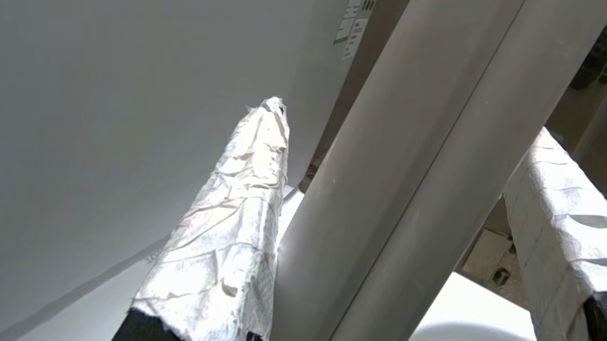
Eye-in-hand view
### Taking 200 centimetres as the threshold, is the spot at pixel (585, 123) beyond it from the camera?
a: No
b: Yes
a

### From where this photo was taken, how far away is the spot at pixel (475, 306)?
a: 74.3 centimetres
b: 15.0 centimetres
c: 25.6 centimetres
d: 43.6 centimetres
d

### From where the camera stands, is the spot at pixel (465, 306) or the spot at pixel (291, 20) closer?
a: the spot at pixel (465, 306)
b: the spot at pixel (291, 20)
b

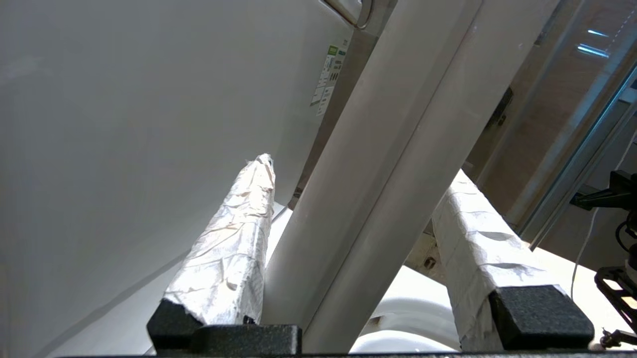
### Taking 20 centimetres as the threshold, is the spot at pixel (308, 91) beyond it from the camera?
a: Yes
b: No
a

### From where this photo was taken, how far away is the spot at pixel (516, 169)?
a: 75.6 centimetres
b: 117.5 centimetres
b

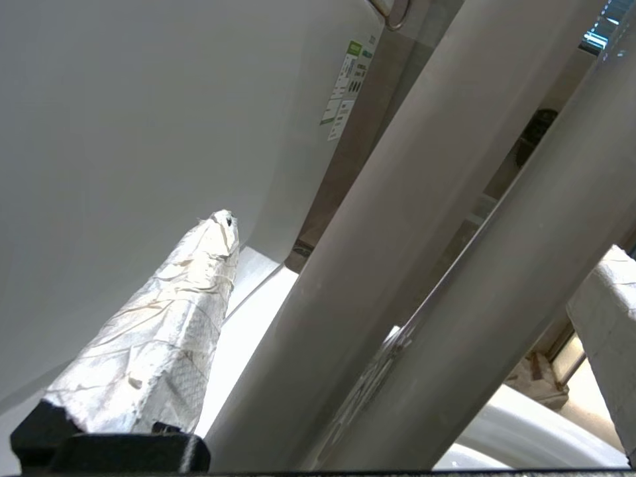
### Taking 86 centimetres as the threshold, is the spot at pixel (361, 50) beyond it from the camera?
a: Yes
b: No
b

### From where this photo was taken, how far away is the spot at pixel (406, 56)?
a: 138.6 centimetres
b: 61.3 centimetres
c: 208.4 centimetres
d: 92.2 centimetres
d

